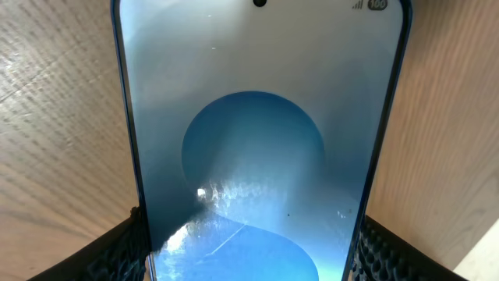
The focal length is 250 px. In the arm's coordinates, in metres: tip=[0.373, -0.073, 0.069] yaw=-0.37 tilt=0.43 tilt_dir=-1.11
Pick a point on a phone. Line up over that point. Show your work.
Phone: at (259, 77)
Where the gripper would land: (248, 230)
Offset right in the picture ≈ 0.008 m
Offset up in the picture ≈ 0.055 m
Picture right, in the arm's axes = (cos(yaw), sin(yaw)) = (cos(-0.37), sin(-0.37)) = (0.932, -0.362)
Picture up, in the arm's axes = (-sin(yaw), cos(yaw)) = (0.362, 0.932)
Move = offset right × picture right + offset up × picture up = 0.008 × (0.932, -0.362) + 0.055 × (0.362, 0.932) = (0.027, 0.048) m
Target = tip + move = (0.373, -0.073) + (0.027, 0.048) = (0.400, -0.025) m
Length of the move = √(0.027² + 0.048²) = 0.055 m
Lined up already (within 0.02 m)? 0.055 ≥ 0.02, so no
